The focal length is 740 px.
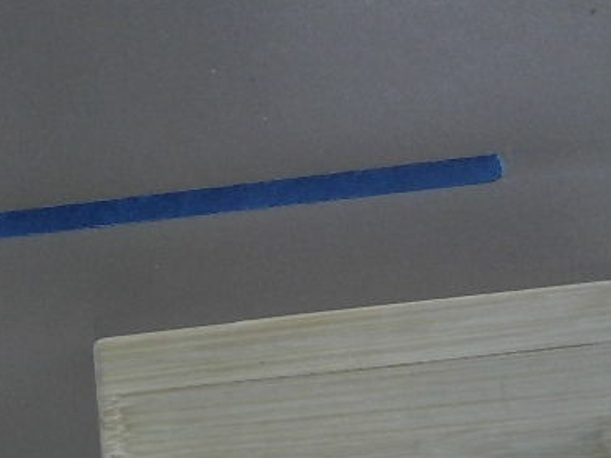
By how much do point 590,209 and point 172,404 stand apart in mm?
160

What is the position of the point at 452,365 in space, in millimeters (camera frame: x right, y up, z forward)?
(48, -45, 245)

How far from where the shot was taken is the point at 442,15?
27.5cm

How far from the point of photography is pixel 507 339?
9.64 inches

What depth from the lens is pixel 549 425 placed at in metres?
0.240

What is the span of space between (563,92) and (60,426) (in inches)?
8.59

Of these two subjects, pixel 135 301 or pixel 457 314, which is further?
pixel 135 301

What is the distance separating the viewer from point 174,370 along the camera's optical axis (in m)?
0.252

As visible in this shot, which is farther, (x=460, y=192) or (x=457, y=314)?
(x=460, y=192)

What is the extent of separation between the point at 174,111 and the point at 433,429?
0.481ft

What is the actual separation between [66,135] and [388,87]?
12.2cm

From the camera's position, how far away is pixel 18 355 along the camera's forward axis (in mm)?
272

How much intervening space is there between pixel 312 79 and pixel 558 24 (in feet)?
0.297

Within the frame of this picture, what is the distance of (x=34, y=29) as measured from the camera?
0.285 m

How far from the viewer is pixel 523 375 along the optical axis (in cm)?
24.3

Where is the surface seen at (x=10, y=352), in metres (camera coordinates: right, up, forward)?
(-0.109, -0.046, 0.272)

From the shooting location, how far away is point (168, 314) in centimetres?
27.0

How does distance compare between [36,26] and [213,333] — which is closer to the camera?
[213,333]

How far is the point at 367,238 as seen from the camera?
26.8cm

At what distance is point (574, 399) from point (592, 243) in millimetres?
56

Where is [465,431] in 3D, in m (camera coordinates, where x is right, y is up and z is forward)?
(0.052, -0.066, 0.242)
